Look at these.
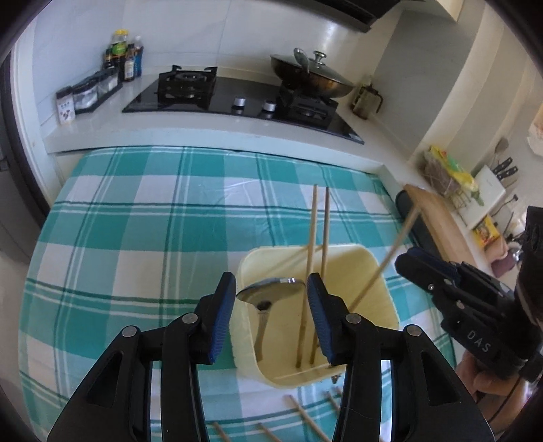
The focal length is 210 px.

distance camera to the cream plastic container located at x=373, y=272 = 21.9 centimetres.
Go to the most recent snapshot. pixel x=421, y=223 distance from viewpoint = 44.1 centimetres.
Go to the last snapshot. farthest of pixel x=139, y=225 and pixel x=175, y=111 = Pixel x=175, y=111.
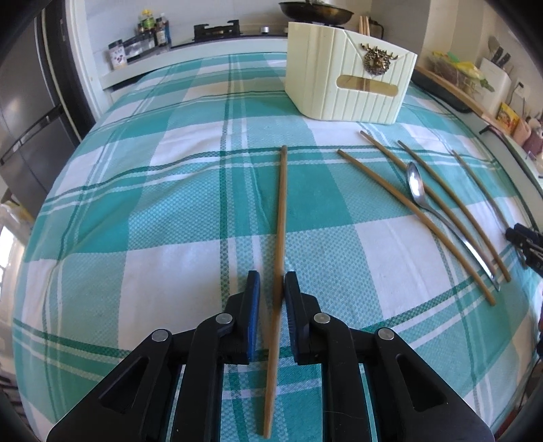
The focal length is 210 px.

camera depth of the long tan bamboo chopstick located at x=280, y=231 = 14.7 centimetres.
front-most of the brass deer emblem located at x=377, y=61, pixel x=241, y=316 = Pixel x=241, y=316.
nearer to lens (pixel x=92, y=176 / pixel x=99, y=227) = Pixel x=99, y=227.
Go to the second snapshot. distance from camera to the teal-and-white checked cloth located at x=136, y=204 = 15.9 centimetres.
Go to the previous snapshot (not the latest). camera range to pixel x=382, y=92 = 77.2 centimetres.
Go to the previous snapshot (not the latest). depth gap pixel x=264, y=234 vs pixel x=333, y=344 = 29.7 centimetres.
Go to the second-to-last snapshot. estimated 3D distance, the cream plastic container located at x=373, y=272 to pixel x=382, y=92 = 100.1 centimetres.
